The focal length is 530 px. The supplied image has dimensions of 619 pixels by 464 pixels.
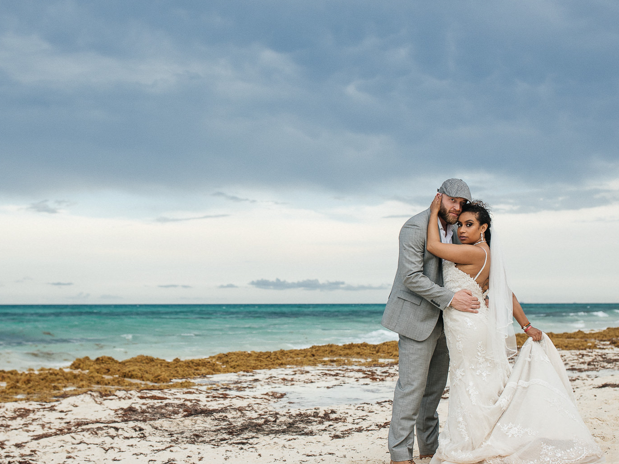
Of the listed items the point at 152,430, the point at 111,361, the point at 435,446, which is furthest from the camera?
the point at 111,361

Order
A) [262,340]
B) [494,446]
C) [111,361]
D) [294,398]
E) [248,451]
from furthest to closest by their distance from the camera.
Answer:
[262,340], [111,361], [294,398], [248,451], [494,446]

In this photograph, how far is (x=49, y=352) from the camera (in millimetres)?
15601

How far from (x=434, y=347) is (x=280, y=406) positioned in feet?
12.4

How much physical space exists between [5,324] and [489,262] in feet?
101

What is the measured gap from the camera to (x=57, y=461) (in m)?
4.67

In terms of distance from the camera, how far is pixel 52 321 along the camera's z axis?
31690 millimetres

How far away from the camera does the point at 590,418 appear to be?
464 centimetres

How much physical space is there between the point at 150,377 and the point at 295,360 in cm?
362

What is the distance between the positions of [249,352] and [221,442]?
26.4 ft

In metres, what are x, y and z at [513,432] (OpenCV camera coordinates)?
(1.25, 1.23, 3.23)

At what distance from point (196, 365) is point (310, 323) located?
19.6 m

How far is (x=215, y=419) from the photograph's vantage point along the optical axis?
622cm

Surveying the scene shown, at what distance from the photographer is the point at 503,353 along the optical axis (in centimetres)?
350

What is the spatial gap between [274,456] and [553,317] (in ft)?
117

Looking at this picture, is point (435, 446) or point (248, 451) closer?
point (435, 446)

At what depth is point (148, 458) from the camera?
15.4 feet

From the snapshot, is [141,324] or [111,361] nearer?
[111,361]

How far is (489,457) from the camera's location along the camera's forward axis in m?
3.21

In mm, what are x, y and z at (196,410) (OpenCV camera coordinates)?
(-1430, 2259, 6647)

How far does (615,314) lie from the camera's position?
130 feet

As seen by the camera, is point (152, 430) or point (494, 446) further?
point (152, 430)

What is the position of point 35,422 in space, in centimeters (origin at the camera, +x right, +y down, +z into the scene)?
(-316, 221, 606)
